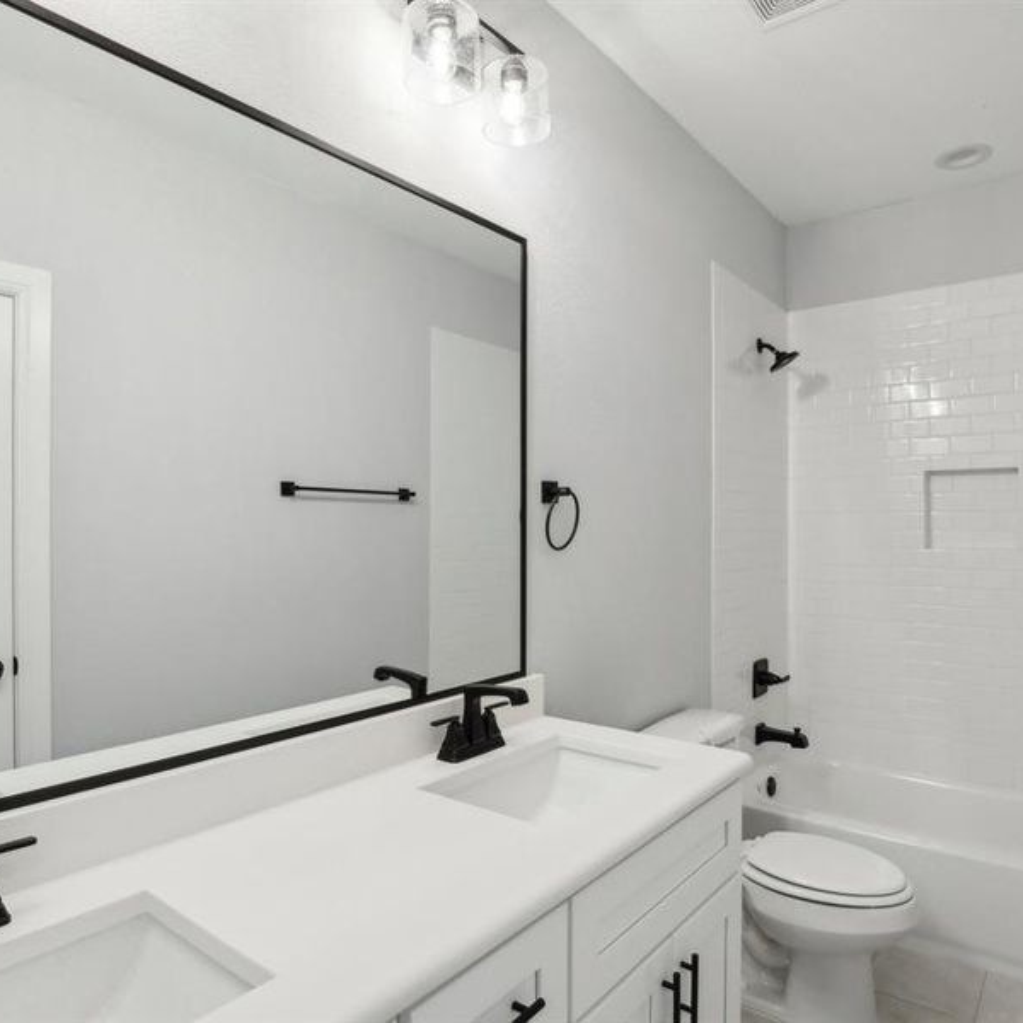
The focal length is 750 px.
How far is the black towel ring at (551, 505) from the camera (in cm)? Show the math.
Opposite edges: (556, 479), (562, 551)
True span ≈ 17.9 cm
Apparent span = √((562 − 556)² + (551 − 479)²) = 72 px
Distance = focal length × true span / apparent span = 750 × 17.9 / 72 = 186.5 cm
